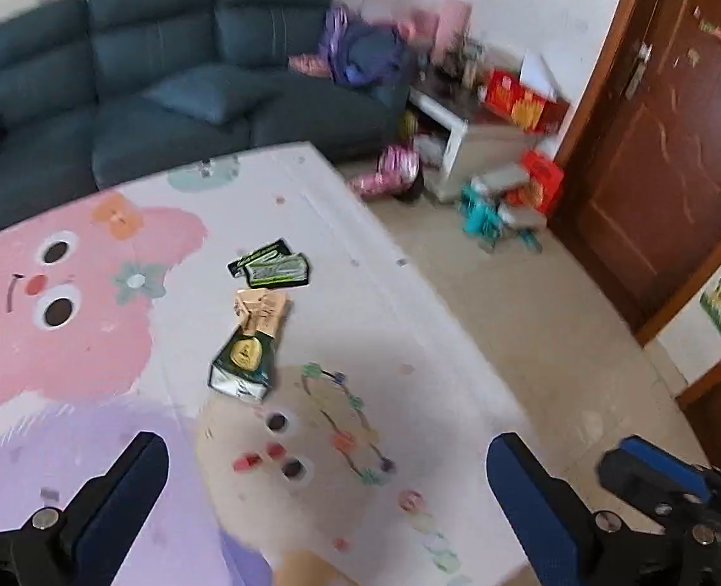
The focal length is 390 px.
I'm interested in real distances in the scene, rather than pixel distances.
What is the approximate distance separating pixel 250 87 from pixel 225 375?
4.026 ft

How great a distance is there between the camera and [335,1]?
164.1cm

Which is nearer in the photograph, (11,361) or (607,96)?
(11,361)

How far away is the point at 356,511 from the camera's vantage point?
0.292 m

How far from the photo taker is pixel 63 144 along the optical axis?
105.7 cm

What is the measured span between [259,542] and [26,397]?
0.925 ft

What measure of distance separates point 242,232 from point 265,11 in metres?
1.573

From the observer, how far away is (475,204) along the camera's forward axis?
1555mm

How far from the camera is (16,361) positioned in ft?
0.995

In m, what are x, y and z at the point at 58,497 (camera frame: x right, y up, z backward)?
(-0.264, -0.177, -0.234)

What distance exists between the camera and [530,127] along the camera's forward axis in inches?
59.96

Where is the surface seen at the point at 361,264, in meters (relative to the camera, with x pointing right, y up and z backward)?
(0.001, 0.034, -0.478)

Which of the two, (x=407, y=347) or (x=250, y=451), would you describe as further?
(x=407, y=347)

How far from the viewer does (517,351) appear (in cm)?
128.8

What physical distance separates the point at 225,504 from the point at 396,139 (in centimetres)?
166.7

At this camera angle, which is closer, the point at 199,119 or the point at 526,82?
the point at 199,119

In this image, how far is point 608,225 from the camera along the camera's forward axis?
1.701 metres

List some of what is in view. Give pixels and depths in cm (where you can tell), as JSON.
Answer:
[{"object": "cartoon-print cloth", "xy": [83, 438], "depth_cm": 27.7}, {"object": "low white side table", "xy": [459, 138], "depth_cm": 147.2}, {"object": "dark blue three-seat sofa", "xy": [172, 87], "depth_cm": 111.3}, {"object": "brown wooden door", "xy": [688, 132]}]
